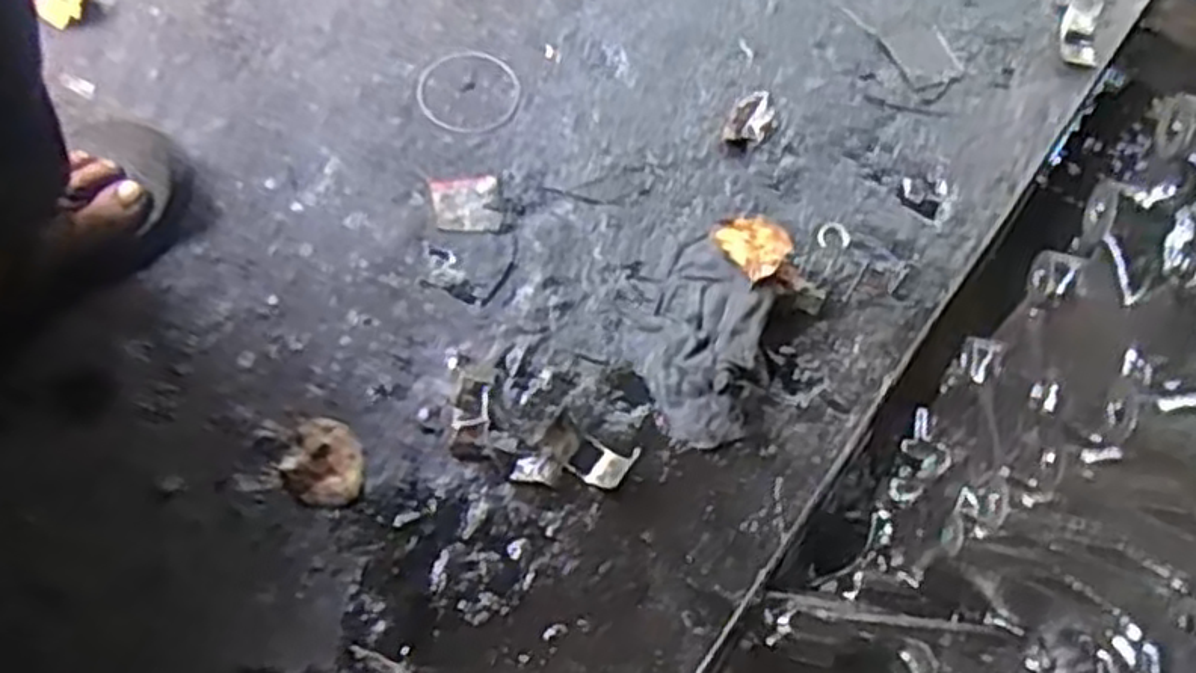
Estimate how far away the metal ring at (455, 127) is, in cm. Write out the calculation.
Opposite edges: (414, 92), (522, 92)
True size ≈ 8.4 cm
Size in the image = 522 - 414 = 108 px
Focal length ≈ 990 px
Depth = focal length × true size / size in the image = 990 × 8.4 / 108 = 77.0 cm
